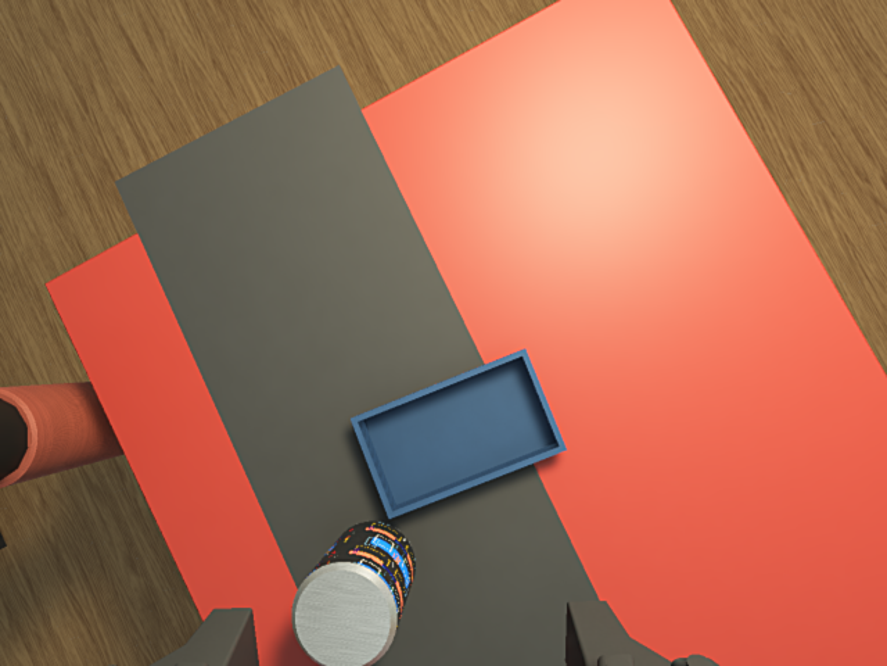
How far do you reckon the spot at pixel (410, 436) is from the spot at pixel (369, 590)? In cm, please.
About 13.9 centimeters.
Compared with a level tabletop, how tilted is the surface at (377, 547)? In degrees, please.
About 90 deg.
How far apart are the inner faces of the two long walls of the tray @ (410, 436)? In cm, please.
About 7.9 centimeters.
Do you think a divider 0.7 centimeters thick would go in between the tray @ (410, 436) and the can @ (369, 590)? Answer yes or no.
Yes.
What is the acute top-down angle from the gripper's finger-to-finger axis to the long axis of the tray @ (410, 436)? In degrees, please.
About 21 deg.
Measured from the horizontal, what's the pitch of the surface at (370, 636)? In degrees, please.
About 0 deg.
